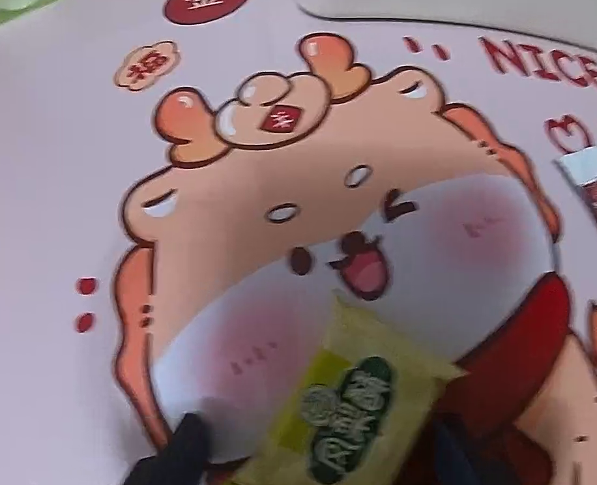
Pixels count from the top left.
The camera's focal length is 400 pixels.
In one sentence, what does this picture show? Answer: The picture shows a close-up of a yellow-green packet on a surface decorated with a cheerful cartoon animal.
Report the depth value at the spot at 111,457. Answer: 11.2 centimetres
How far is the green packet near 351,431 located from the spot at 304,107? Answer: 12.8 centimetres
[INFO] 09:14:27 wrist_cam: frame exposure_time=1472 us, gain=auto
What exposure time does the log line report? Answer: The log line reports an exposure time of 1472 us.
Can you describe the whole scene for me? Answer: A pale surface is printed with a large, smiling cartoon animal that has rosy cheeks and one eye winking. A yellow-green packet with a dark green label lies over the lower part of the drawing, with dark, blurry shapes on either side of it. Red lettering and small red marks decorate the background of the print.
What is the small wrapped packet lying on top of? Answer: It is lying on a pale surface printed with a cartoon animal.
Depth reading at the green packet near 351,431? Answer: 9.8 centimetres
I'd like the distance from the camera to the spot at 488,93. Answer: 16.9 centimetres
